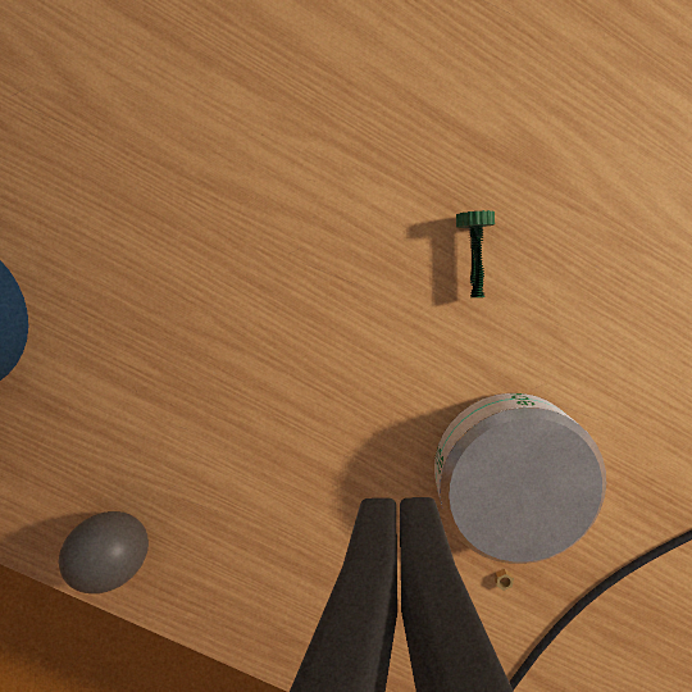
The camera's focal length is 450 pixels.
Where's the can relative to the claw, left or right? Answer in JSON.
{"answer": "right"}

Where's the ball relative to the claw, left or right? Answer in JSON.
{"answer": "left"}

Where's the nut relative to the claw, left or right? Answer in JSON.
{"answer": "right"}

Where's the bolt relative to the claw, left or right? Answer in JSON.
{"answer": "right"}

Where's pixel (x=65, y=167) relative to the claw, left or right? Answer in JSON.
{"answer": "left"}

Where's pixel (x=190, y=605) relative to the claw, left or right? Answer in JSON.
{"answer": "left"}

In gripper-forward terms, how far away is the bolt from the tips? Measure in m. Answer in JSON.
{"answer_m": 0.131}

